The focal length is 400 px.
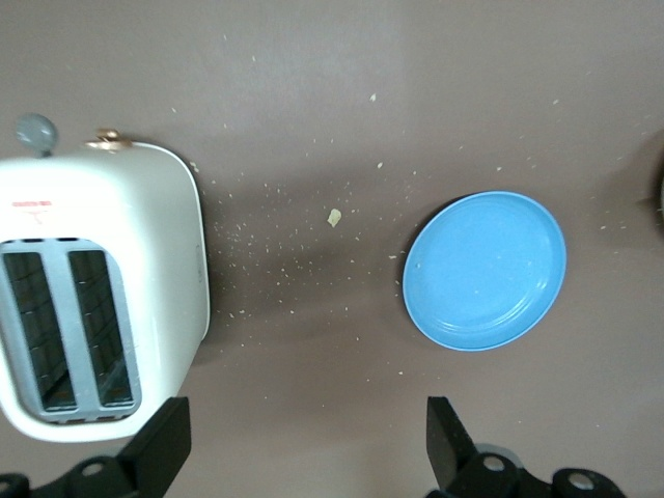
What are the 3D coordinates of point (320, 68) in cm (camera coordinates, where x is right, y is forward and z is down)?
(-1.6, 39.9, -18.4)

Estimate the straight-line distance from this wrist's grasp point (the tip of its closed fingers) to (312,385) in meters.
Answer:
0.362

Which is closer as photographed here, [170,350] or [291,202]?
[170,350]

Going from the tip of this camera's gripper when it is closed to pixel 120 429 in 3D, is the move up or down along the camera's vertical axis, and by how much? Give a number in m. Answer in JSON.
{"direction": "down", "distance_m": 0.077}

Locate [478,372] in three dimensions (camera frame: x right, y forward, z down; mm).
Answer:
(190, 533, 159)

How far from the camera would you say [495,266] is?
18.96 inches

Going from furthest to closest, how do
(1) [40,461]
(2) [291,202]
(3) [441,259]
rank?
(1) [40,461]
(3) [441,259]
(2) [291,202]

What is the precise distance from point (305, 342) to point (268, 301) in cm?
7.1

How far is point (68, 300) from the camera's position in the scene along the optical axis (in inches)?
11.06

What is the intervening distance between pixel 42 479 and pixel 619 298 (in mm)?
784

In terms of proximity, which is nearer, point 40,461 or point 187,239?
point 187,239

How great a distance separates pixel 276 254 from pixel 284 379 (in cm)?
16.4

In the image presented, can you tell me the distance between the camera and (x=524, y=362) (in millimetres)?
535

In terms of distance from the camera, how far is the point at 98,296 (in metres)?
0.311

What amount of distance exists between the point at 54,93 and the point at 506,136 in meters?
0.460

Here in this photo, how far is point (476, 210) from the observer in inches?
17.88

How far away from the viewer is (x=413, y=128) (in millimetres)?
426

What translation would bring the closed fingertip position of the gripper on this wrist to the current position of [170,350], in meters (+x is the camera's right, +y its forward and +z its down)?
(-0.119, 0.150, 0.014)

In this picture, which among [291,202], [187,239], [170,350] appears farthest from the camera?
[291,202]

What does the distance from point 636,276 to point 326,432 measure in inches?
17.81

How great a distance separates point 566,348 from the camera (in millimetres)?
535

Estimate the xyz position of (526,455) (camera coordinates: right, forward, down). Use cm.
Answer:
(28.1, 58.7, 29.8)

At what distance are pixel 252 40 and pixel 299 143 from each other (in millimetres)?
105

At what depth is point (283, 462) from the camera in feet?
1.779

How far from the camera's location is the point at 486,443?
1.876 ft

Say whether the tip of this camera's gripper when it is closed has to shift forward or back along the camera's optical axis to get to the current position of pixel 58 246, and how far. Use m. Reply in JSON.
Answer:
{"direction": "forward", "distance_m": 0.105}

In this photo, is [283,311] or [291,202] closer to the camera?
[291,202]
